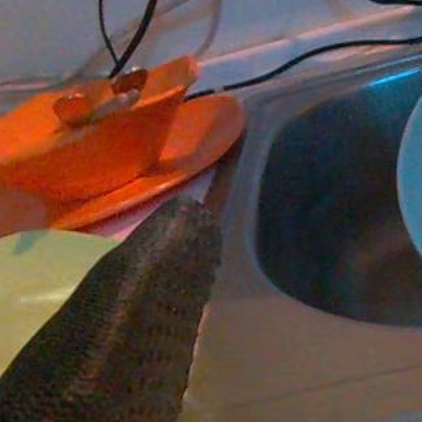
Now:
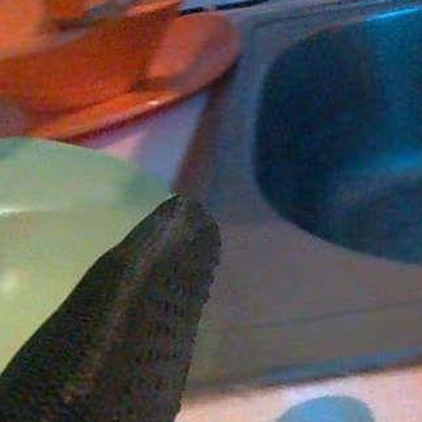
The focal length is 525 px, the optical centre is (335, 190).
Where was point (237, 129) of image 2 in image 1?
[240, 205]
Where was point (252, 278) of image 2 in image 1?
[247, 353]
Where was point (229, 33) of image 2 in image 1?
[235, 111]
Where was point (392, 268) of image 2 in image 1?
[380, 333]
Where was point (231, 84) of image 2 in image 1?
[236, 161]
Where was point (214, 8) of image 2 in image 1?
[222, 89]
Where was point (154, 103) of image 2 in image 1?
[163, 187]
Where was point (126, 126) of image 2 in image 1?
[138, 209]
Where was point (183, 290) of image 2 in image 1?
on the gripper
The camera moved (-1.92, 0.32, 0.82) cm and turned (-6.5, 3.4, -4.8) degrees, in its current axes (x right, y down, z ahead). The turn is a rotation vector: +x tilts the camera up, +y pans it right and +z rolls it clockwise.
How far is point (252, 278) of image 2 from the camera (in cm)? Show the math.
Same point in image 1: (247, 353)
Lens distortion: small
Without the rotation = (247, 353) rotated by (6.5, -3.4, 4.8) degrees = (207, 282)
Disparity in x = 207 − 252 = -45 px
Pixels from centre = 207 − 335 = -128 px
Depth = (focal length × move right − pixels from centre × move ahead) / disparity = (525 × (-1.92) − (-128) × 0.82) / (-45) = (-1008 − (-104.96)) / (-45) = -903.04 / (-45) = 20.1 cm
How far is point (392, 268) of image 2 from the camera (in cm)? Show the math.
Same point in image 1: (380, 333)
Lens distortion: small
Without the rotation = (380, 333) rotated by (6.5, -3.4, 4.8) degrees = (339, 272)
Disparity in x = 339 − 392 = -53 px
Pixels from centre = 339 − 335 = 4 px
Depth = (focal length × move right − pixels from centre × move ahead) / disparity = (525 × (-1.92) − 4 × 0.82) / (-53) = (-1008 − 3.28) / (-53) = -1011.28 / (-53) = 19.1 cm
